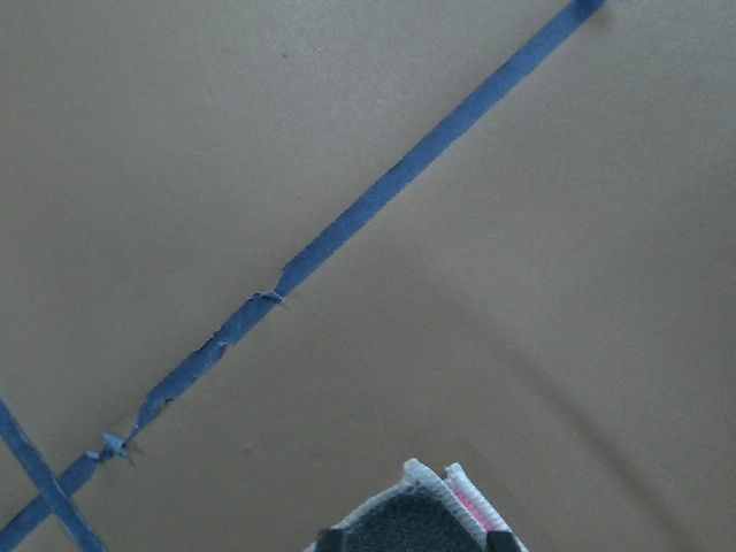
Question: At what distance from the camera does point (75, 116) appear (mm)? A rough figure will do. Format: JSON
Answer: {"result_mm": 248}

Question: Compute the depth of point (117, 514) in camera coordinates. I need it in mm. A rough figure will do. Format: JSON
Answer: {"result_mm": 224}

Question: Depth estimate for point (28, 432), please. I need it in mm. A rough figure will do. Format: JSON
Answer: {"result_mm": 235}

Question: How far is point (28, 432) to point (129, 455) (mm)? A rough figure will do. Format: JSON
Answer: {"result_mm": 50}

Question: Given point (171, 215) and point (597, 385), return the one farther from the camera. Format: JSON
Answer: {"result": "point (171, 215)"}

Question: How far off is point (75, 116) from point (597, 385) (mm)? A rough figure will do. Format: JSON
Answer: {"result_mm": 256}

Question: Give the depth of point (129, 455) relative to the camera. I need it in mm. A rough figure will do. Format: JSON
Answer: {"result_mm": 226}

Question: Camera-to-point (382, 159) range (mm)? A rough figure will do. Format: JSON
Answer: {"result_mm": 223}

